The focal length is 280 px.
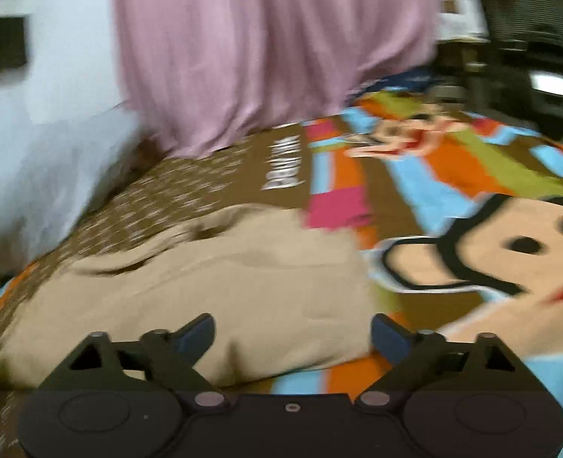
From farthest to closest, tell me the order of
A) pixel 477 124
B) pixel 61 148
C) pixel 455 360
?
pixel 61 148, pixel 477 124, pixel 455 360

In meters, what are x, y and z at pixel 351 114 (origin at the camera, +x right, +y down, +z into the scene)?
(0.267, -0.449, 1.016)

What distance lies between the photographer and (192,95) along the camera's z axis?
1.198m

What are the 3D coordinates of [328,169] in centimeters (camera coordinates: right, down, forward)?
(10.4, -13.4, 61.8)

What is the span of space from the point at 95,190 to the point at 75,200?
0.079m

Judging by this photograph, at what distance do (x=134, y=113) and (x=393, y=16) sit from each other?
1388 mm

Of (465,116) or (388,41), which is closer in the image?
(465,116)

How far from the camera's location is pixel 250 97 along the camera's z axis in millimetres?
1139

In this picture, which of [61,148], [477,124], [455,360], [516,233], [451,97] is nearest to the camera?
[455,360]

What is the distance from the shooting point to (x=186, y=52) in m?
1.102

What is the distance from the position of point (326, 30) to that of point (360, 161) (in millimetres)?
995

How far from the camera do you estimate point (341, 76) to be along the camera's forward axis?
1.242 metres

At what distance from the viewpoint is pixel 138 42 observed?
1060 millimetres

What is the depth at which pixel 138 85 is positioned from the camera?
1214 millimetres

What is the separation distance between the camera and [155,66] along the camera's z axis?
1.130 m

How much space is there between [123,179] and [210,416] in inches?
46.67

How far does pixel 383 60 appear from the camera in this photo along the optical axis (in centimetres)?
121.2

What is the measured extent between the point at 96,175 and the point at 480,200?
1065mm

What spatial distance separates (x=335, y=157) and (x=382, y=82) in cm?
83.8

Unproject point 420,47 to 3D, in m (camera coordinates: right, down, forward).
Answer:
(0.696, -0.952, 1.109)

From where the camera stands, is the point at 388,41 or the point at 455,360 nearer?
the point at 455,360

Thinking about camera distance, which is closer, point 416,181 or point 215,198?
point 416,181

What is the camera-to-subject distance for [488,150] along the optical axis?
1.360ft
